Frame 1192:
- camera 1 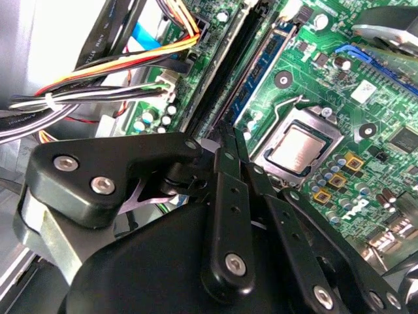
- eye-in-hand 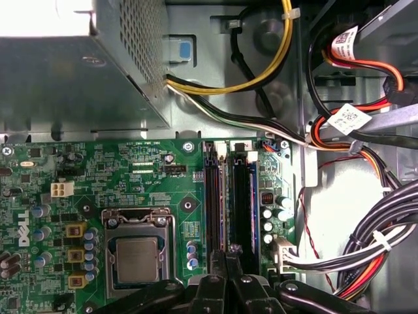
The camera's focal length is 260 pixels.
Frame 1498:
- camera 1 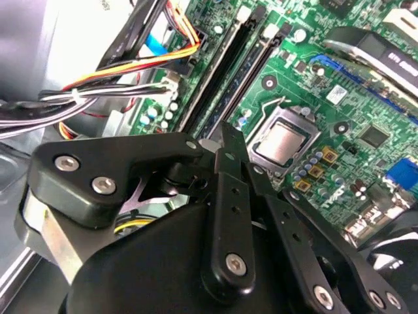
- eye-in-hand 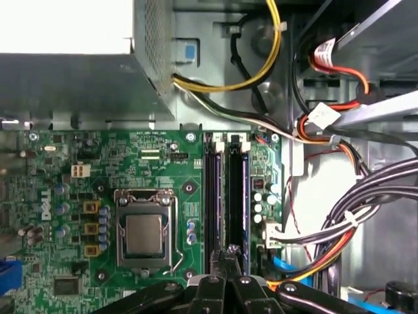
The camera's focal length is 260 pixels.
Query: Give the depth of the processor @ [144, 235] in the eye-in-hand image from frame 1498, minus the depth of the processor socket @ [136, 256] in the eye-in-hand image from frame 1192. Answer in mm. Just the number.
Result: 29
